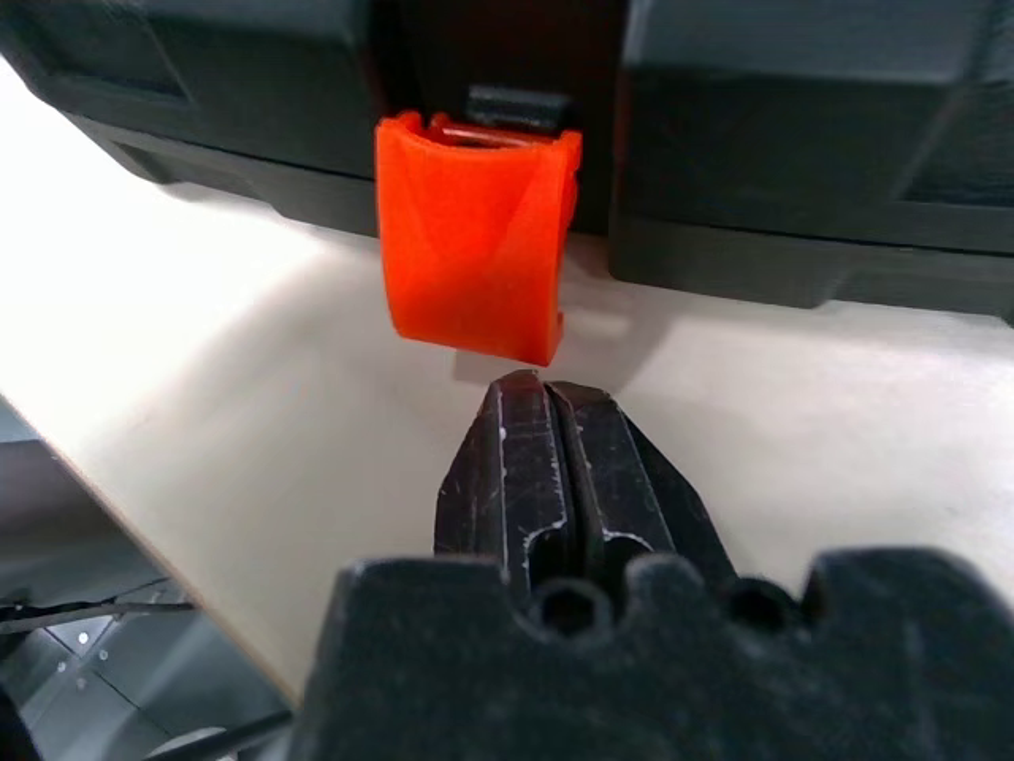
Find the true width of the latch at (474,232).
approximately 0.026 metres
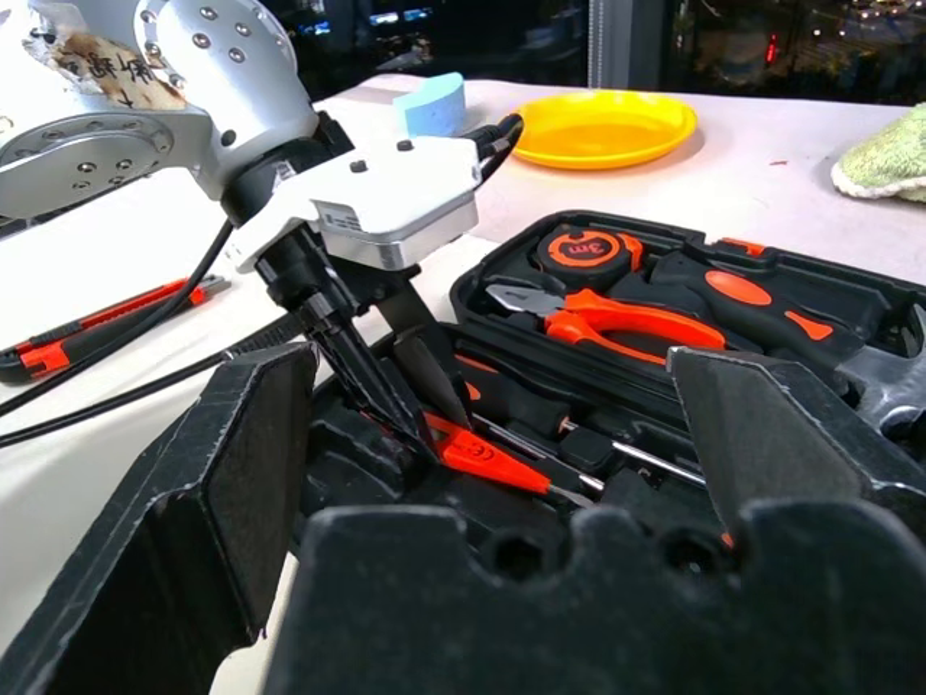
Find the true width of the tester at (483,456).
approximately 0.015 metres
